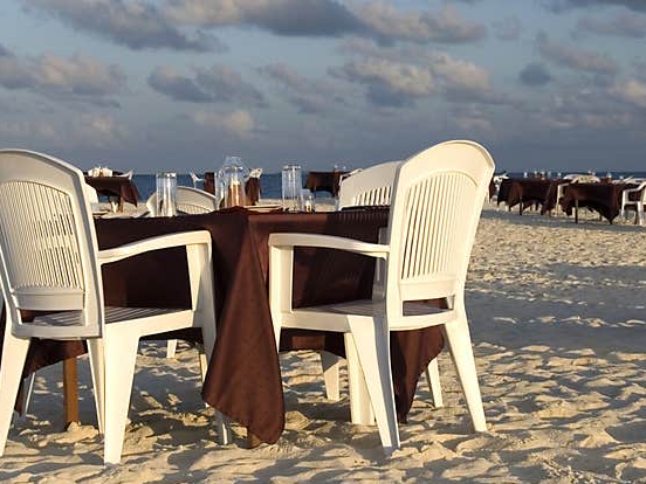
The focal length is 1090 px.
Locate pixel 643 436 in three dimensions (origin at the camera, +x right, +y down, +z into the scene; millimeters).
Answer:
(1149, 699, 3866)

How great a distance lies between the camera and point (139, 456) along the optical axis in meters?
3.79

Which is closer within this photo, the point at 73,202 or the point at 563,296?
the point at 73,202

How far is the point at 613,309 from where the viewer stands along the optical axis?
25.7ft

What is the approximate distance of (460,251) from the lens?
4.04 metres

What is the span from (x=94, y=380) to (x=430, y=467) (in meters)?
1.35

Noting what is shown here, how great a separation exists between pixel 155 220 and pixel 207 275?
0.27m

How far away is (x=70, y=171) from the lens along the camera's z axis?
140 inches

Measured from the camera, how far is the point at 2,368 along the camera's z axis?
391 centimetres

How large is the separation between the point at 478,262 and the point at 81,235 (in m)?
8.51

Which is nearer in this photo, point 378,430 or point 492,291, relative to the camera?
point 378,430

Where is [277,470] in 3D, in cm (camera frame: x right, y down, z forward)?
(-15, 75, 355)

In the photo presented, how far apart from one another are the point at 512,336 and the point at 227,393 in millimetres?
3257

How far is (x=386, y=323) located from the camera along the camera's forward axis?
12.3ft

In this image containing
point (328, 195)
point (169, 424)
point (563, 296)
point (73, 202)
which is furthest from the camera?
point (328, 195)

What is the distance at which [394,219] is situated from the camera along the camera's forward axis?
145 inches

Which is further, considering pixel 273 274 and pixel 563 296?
pixel 563 296

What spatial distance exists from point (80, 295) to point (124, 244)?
33 centimetres

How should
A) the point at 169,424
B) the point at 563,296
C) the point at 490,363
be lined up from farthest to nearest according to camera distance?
1. the point at 563,296
2. the point at 490,363
3. the point at 169,424

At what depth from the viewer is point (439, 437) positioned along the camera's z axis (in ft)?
13.0

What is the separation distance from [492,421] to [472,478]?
853mm

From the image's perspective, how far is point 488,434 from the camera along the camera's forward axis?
3.98 metres

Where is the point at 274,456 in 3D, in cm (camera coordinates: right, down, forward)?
(-17, 74, 374)
